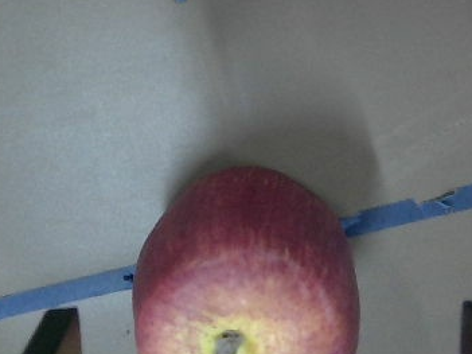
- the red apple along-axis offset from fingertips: 2cm
